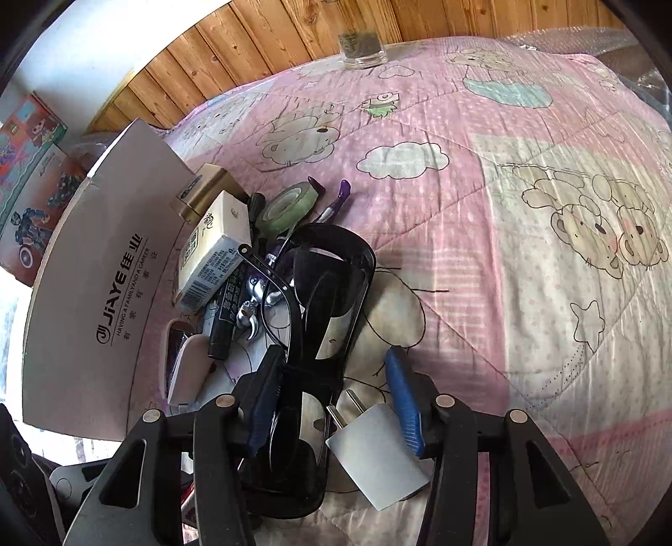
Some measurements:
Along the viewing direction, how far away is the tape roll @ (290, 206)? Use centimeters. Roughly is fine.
About 16cm
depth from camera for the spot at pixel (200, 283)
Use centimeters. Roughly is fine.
About 15cm
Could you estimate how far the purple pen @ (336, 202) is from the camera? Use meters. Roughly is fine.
About 0.17m
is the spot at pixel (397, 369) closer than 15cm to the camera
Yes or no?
Yes
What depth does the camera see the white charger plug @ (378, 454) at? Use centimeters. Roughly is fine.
About 9cm
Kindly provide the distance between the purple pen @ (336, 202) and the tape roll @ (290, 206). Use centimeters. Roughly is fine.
About 3cm
